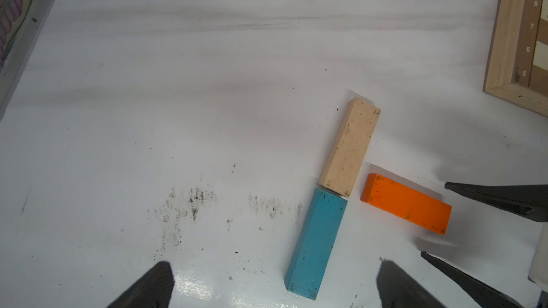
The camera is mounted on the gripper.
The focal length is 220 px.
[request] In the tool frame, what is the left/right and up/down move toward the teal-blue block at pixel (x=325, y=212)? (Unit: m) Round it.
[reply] 0.05 m right / 0.05 m down
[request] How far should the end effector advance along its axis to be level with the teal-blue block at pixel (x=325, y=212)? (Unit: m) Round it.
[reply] 0.09 m
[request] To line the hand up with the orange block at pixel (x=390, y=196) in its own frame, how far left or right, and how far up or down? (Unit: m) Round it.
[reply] 0.11 m right / 0.04 m down
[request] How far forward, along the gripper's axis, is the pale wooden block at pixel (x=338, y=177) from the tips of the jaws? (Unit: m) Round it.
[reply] 0.11 m
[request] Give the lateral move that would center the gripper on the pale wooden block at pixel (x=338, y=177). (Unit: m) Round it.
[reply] 0.06 m right
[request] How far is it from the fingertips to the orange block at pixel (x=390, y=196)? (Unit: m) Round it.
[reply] 0.16 m
